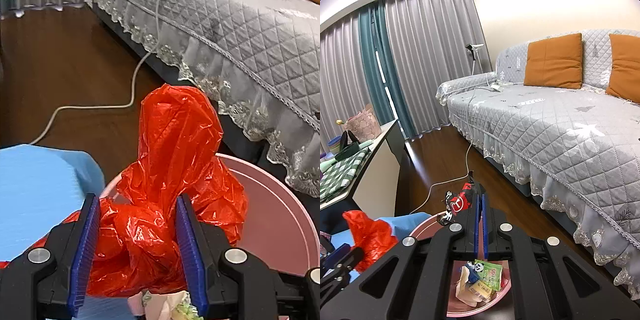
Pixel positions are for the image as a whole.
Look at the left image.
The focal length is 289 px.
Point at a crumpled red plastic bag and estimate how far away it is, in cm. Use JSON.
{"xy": [167, 199], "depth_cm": 12.2}
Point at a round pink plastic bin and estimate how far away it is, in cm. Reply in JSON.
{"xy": [294, 227], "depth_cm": 29.8}
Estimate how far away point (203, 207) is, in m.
0.121
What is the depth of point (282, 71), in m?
0.500
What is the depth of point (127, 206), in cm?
12.1
